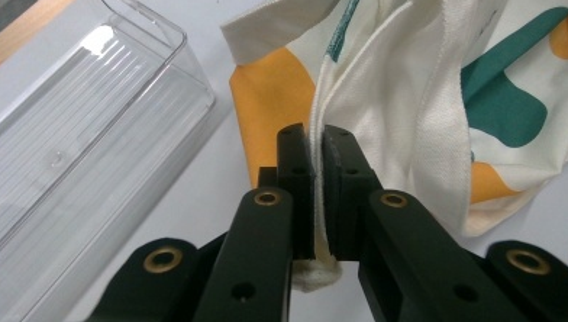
Please tell me whether the surface at (500,151) or the surface at (167,128) is farther from the camera. Answer: The surface at (167,128).
Please tell me whether the surface at (129,42) or the surface at (493,95) is farther from the camera. Answer: The surface at (129,42).
Please tell me whether the surface at (503,100) or the surface at (165,110) is farther from the camera. Answer: The surface at (165,110).
How far apart, point to point, are the surface at (129,42) and the surface at (167,128) (cm)? Answer: 10.5 cm.
what depth is the surface at (177,155) at
Measure in cm. Answer: 26.6 cm.
Distance of the surface at (493,95) relative to the surface at (165,110) (cm)? Answer: 27.1 cm.
